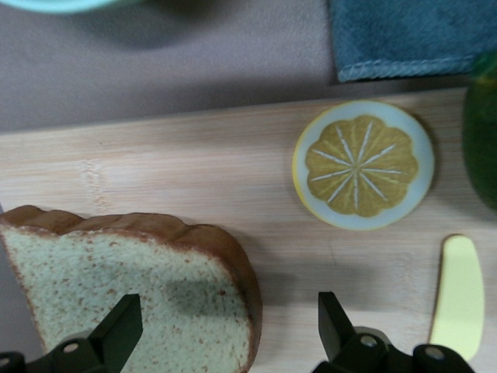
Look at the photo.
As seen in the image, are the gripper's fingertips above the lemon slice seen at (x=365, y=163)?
no

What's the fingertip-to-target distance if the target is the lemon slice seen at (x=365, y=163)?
10 centimetres

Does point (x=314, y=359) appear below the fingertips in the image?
yes

